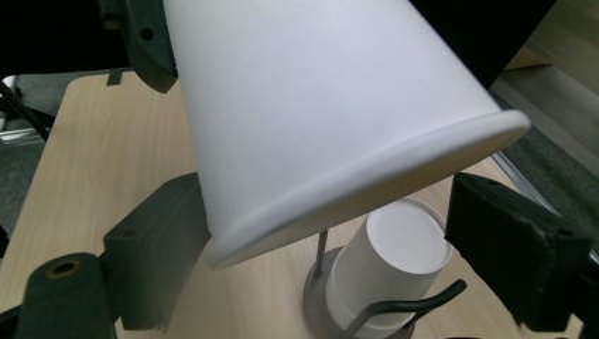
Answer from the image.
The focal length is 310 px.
> Which object lies further away from the lens, the surface at <579, 89> or the surface at <204, 271>? Use a full sentence.
Comparing how far the surface at <579, 89> and the surface at <204, 271> are from the camera, the farther is the surface at <579, 89>.
> what is distance between the surface at <204, 271> and the surface at <536, 133>
Use centimeters. No need to be exact. Use a full sentence.
The surface at <204, 271> and the surface at <536, 133> sit about 169 cm from each other.
> Is the surface at <160, 167> nearer to the camera than the surface at <531, 119>, or the other way round? Use a full sentence.
Of the surface at <531, 119> and the surface at <160, 167>, nearest the camera position is the surface at <160, 167>.
> The surface at <488, 297> and the surface at <536, 133>: which one is nearer to the camera? Use a full sentence.
Between the surface at <488, 297> and the surface at <536, 133>, the one that comes first in depth is the surface at <488, 297>.
> For the log: distance between the surface at <579, 89> and the surface at <571, 165> in centimeters? No need to be exact. Use a full sentence.
Measured point to point, the surface at <579, 89> and the surface at <571, 165> are 64 cm apart.
